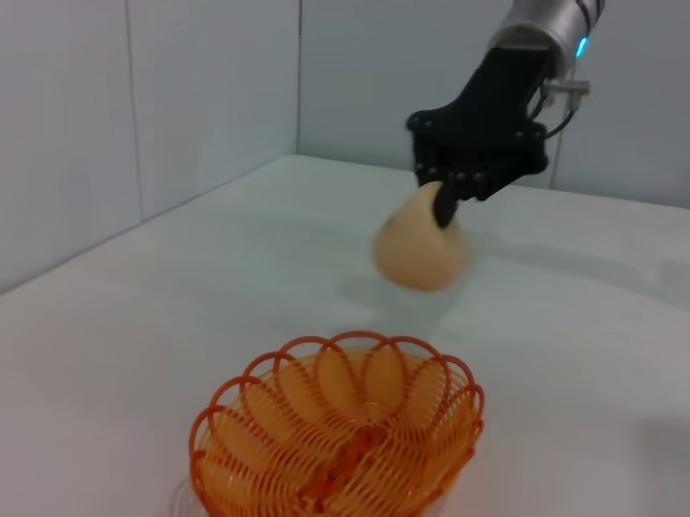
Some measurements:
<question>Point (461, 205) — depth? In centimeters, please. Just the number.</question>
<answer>84</answer>
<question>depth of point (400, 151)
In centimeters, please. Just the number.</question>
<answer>99</answer>
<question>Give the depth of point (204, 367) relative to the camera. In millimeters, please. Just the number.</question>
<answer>464</answer>
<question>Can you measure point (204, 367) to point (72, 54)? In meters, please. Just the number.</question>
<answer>0.31</answer>
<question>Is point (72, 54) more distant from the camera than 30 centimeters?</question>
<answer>yes</answer>
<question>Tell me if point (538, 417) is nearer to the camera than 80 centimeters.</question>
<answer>yes</answer>
